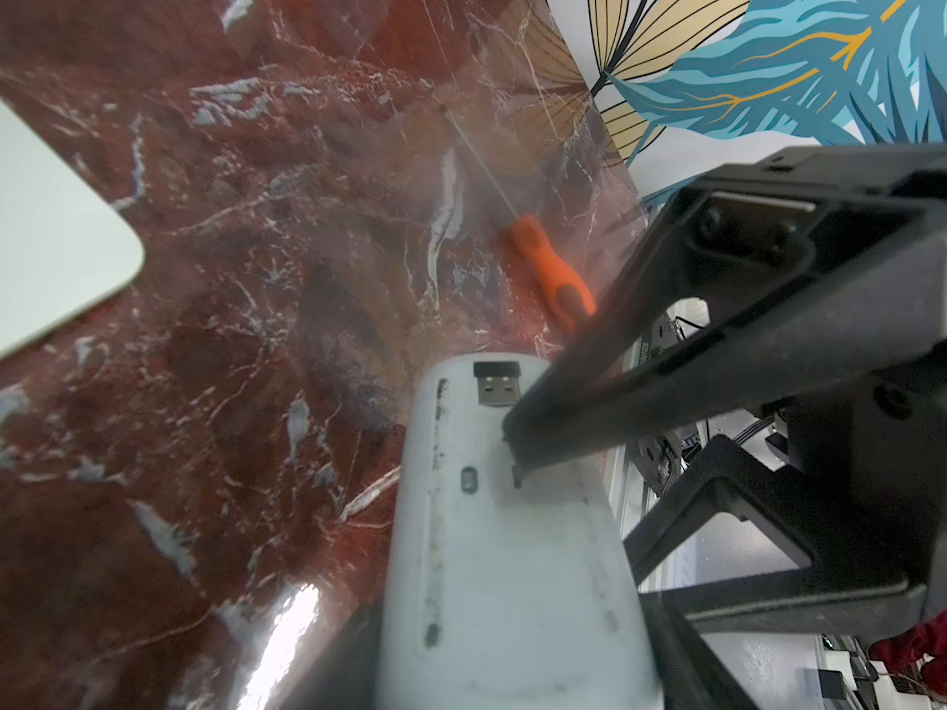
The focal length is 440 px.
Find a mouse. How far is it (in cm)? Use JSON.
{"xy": [498, 557], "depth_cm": 8.9}
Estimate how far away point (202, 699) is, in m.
0.106
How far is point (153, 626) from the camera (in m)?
0.103
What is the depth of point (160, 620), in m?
0.104
